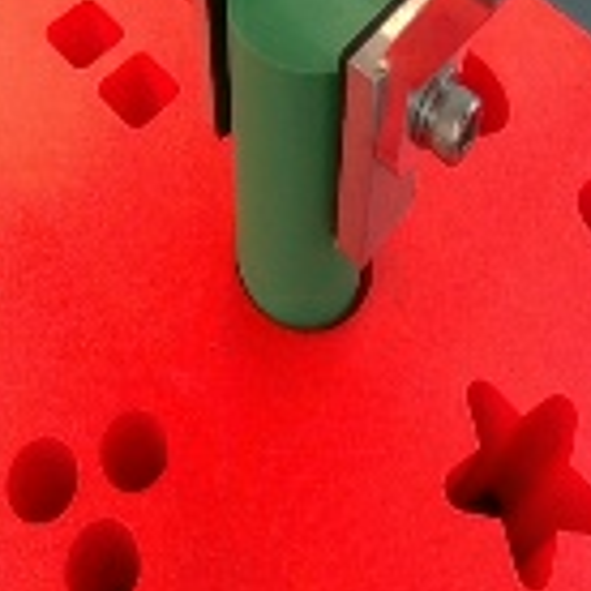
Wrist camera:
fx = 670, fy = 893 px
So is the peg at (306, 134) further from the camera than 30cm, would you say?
No

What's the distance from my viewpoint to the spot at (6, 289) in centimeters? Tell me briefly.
Maybe 15.8cm.

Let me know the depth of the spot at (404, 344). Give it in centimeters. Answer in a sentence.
The depth is 16.3cm.

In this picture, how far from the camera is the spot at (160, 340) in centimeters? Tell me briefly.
15.7cm, roughly.

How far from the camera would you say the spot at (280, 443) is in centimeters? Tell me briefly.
Roughly 14.9cm from the viewpoint.

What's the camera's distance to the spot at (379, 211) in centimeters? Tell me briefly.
13.1cm, roughly.

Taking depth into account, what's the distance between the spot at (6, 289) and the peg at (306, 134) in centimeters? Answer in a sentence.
The distance is about 8.1cm.

